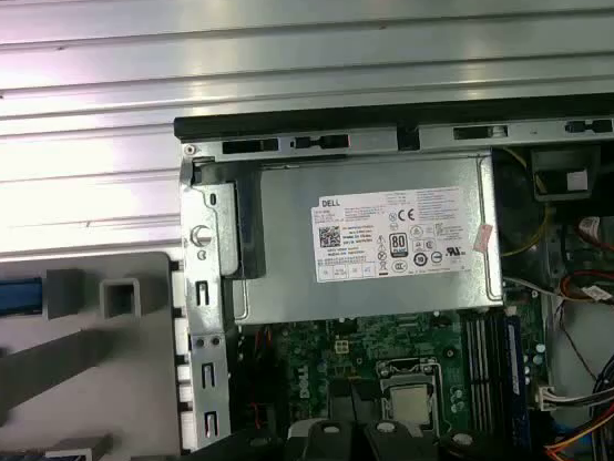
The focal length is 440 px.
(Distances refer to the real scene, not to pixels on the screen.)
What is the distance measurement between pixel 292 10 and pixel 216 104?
0.105 meters

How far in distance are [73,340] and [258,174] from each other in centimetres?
22.3

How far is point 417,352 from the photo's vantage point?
0.359m

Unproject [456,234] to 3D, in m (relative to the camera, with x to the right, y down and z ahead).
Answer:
(0.075, 0.002, 0.219)

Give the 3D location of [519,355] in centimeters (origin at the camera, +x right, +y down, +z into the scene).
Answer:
(16.3, 9.6, 32.9)

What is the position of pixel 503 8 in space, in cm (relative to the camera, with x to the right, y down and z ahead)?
(17.3, -19.6, 37.7)

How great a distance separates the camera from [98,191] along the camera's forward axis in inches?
14.96

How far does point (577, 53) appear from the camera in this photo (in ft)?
1.228

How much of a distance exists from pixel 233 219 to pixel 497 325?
25.1 cm

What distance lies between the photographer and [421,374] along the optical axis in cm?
35.5

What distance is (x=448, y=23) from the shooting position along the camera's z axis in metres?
0.377

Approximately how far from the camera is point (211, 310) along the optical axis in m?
0.205

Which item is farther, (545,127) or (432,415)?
(432,415)

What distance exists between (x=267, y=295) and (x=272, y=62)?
239 mm

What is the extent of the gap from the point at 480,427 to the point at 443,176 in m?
0.242

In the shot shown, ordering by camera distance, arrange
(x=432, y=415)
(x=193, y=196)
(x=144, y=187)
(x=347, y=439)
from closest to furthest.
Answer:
(x=347, y=439), (x=193, y=196), (x=432, y=415), (x=144, y=187)

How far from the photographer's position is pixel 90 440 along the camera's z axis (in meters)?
0.355

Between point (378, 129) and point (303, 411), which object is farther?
point (303, 411)

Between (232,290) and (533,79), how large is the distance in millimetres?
326

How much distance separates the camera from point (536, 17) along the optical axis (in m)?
0.376

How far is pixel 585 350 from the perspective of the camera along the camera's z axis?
36.5 cm

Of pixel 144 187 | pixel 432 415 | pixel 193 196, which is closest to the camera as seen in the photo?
pixel 193 196

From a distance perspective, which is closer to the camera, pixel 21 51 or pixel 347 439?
pixel 347 439
